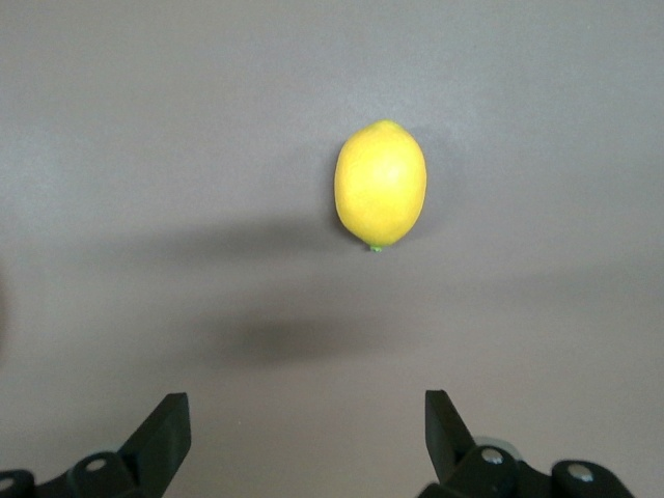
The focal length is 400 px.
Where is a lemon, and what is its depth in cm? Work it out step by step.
Position in the image: (381, 168)
Edges: (342, 221), (418, 145)
Apparent span = sqrt((418 - 342)^2 + (221 - 145)^2) = 107 px
Actual span ≈ 7.1 cm
Distance = focal length * actual span / apparent span = 400 * 7.1 / 107 = 26.5 cm
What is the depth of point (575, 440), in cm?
35.9
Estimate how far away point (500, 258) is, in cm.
32.8
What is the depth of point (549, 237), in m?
0.325
